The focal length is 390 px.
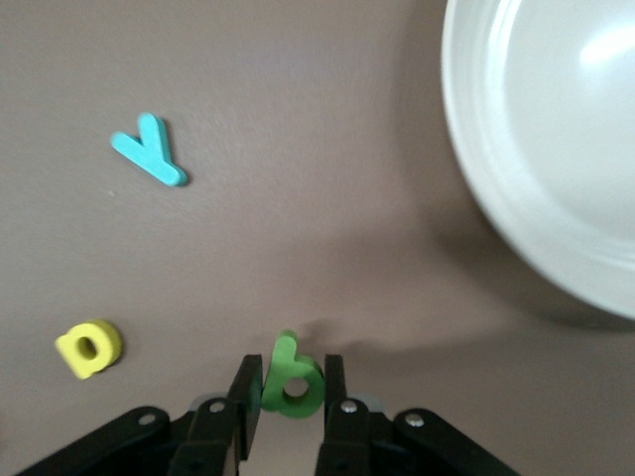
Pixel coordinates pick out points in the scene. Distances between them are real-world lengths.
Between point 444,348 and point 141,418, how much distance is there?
12.4 cm

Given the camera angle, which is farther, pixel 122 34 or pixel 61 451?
pixel 122 34

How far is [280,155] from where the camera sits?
6.71 inches

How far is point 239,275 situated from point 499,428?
0.454 ft

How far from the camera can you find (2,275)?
0.190 metres

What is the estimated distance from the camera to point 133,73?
0.568ft

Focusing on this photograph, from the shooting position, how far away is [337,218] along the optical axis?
17.1cm

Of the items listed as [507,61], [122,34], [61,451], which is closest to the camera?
[61,451]

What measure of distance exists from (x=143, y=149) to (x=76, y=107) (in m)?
0.043

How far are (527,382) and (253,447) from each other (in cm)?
13.2

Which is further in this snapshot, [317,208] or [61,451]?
[317,208]

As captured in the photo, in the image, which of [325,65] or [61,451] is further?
[325,65]

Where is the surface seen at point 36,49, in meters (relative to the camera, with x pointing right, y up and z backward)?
(-0.132, 0.088, -0.176)

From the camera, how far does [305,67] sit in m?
0.165

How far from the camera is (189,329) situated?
18.4cm

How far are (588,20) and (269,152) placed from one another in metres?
0.136

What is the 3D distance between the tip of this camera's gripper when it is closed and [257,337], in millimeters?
29

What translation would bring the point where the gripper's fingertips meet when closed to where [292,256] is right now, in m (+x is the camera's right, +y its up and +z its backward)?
(-0.002, 0.052, -0.011)

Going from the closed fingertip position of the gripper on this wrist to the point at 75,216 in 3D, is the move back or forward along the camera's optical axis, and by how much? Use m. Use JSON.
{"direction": "forward", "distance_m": 0.019}

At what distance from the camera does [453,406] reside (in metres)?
0.175

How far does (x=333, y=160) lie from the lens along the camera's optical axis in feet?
0.552

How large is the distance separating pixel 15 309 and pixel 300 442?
0.157 meters

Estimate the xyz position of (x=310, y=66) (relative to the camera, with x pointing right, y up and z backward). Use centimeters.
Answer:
(-0.4, 7.5, -16.5)

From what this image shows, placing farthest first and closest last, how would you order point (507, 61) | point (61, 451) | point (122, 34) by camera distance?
point (122, 34) > point (507, 61) > point (61, 451)

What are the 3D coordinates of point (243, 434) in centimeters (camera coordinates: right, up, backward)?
(-2.5, -6.4, -12.6)

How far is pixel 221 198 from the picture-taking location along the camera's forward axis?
0.175m

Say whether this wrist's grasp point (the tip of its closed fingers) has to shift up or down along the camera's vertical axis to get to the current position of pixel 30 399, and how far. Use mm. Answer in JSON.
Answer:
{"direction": "down", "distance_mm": 23}
